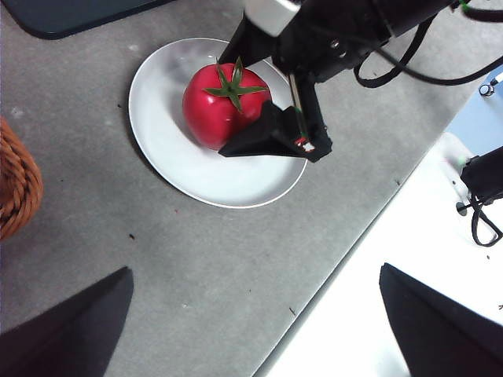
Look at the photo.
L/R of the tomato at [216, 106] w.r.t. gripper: left
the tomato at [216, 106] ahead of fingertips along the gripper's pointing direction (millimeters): 201
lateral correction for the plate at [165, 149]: left
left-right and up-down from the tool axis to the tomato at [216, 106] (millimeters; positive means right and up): (-35, 31)
